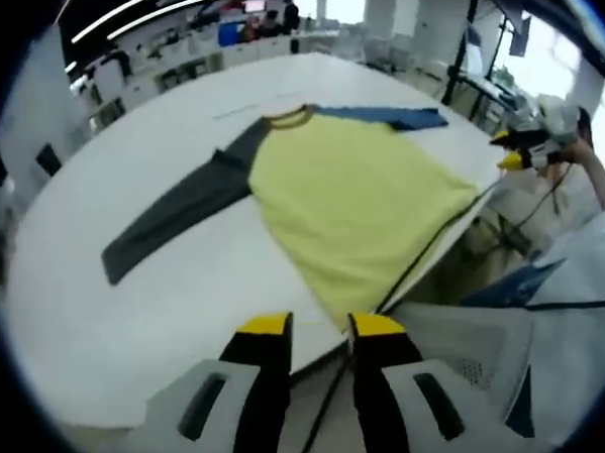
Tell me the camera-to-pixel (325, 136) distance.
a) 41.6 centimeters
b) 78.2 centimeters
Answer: a
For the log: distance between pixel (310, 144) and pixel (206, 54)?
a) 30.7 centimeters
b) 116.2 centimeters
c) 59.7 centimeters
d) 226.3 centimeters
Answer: d
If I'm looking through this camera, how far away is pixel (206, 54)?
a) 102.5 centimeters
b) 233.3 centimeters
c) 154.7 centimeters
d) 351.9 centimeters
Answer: c
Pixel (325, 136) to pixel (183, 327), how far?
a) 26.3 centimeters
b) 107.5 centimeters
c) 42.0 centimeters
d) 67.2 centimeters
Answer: c
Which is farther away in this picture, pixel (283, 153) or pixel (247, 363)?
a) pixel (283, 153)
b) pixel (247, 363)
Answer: a
